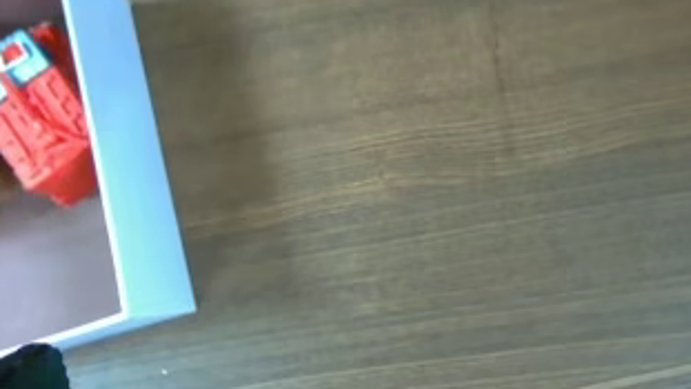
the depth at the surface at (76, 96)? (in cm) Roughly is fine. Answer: 37 cm
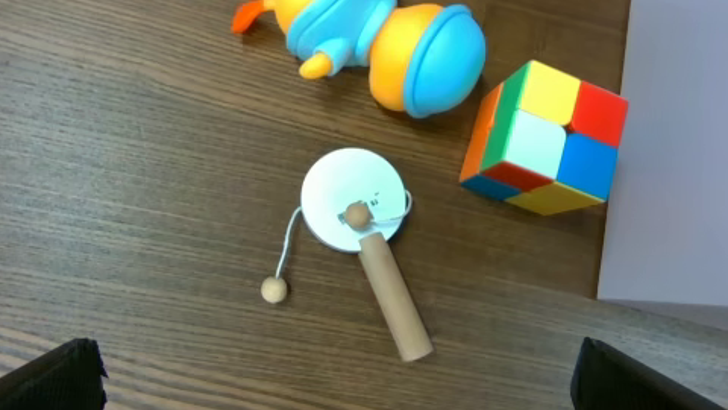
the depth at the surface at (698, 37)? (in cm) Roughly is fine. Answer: 23 cm
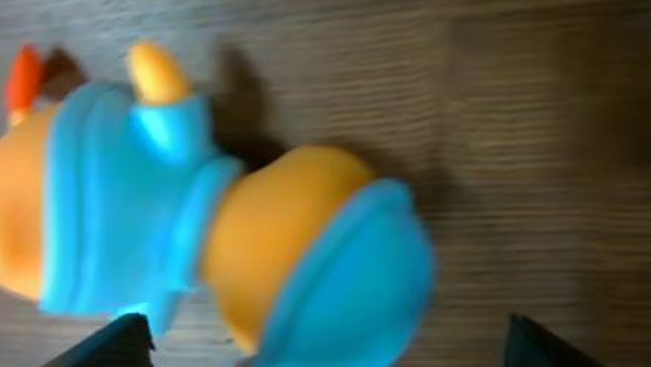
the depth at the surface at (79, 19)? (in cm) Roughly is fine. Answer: 13 cm
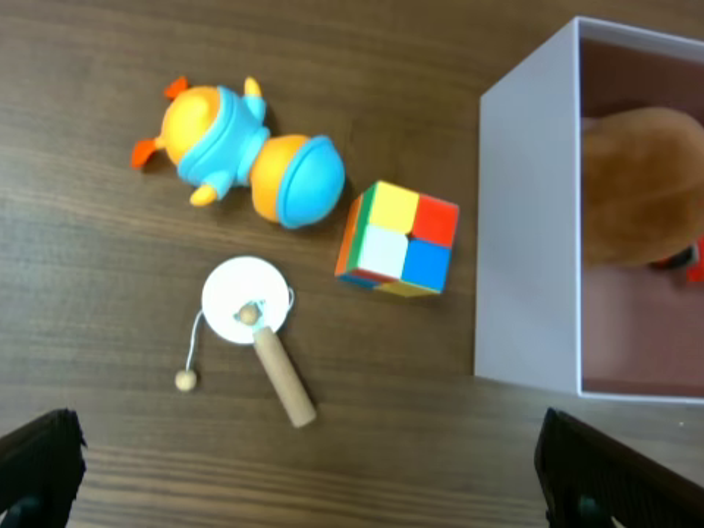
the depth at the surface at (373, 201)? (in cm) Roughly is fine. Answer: 26 cm
